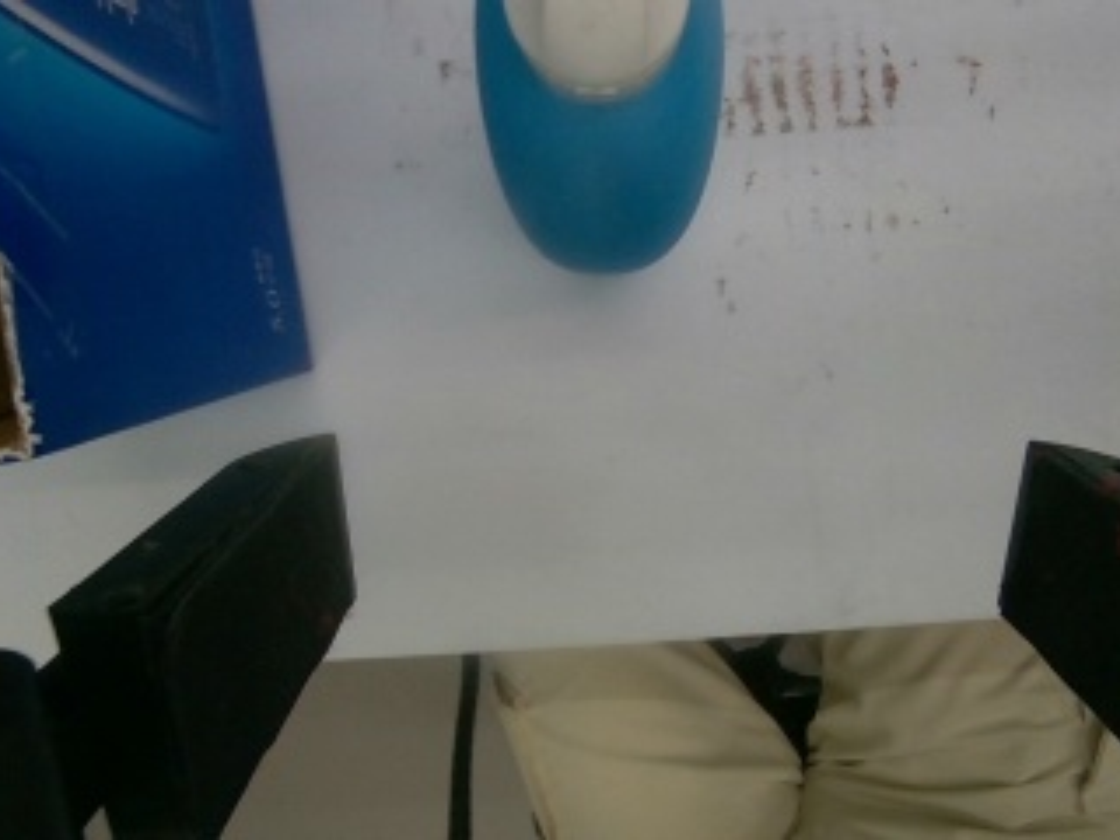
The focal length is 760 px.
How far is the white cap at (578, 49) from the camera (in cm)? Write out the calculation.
Real size: about 2.6 cm
Endpoints: (526, 49), (670, 49)
Size in the image = 670 - 526 = 144 px
Distance from the camera = focal length * real size / size in the image = 760 * 2.6 / 144 = 13.7 cm
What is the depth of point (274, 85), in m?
0.312
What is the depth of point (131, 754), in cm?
6.3
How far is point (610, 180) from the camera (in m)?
0.162
